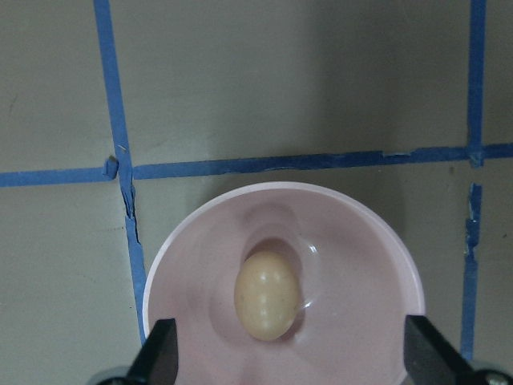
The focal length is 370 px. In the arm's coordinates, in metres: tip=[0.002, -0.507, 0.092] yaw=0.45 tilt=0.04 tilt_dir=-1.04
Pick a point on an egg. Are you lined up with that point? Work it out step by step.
Egg: at (266, 293)
Spot straight below the gripper: (279, 268)
Offset right in the picture: about -0.008 m
Offset up in the picture: about -0.014 m
Picture right, in the arm's axes = (cos(yaw), sin(yaw)) = (cos(0.45), sin(0.45)) = (0.900, 0.435)
Picture up, in the arm's axes = (-sin(yaw), cos(yaw)) = (-0.435, 0.900)
Move = offset right * picture right + offset up * picture up = -0.008 * (0.900, 0.435) + (-0.014) * (-0.435, 0.900) = (-0.001, -0.016) m
Goal = tip + move = (0.002, -0.507) + (-0.001, -0.016) = (0.001, -0.523) m
Length of the move = sqrt((-0.001)^2 + (-0.016)^2) = 0.016 m
Lined up (within 0.02 m)? 0.016 < 0.02, so yes
